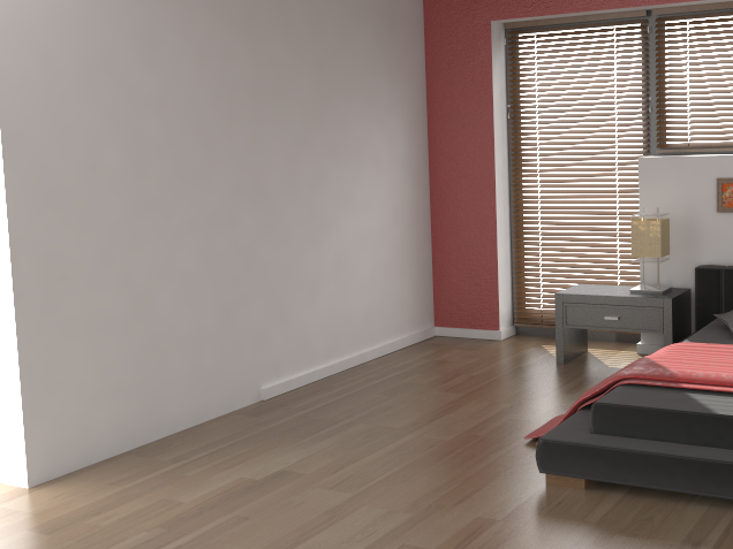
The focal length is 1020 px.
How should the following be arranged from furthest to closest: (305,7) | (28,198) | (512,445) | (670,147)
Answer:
(670,147) → (305,7) → (512,445) → (28,198)

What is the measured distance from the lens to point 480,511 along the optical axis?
3711 mm

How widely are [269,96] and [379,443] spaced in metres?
1.99

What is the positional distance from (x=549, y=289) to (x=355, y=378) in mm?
1623

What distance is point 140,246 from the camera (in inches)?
186

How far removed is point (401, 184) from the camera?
21.8 feet

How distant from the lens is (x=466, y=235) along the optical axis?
22.4 ft

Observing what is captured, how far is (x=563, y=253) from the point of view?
668cm

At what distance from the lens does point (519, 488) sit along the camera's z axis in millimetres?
3927

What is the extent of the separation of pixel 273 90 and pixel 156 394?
1739 millimetres

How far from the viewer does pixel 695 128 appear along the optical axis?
240 inches

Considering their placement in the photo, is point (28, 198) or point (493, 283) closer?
point (28, 198)

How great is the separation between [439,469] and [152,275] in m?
1.62

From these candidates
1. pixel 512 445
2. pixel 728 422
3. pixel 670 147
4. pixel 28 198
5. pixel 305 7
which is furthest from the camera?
pixel 670 147

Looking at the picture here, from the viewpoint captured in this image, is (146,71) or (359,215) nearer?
(146,71)

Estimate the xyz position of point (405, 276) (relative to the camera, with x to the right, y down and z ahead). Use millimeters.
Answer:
(255, 15, 6714)

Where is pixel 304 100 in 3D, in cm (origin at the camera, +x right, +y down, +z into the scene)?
(-34, -97, 572)

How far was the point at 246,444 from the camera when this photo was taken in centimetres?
470

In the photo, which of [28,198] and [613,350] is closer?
[28,198]

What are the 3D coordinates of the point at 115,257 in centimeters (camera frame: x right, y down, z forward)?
(-110, -8, 460)

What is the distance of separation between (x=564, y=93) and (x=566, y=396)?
7.28 ft

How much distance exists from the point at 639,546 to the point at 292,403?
2454 mm

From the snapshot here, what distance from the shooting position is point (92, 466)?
4.50 metres
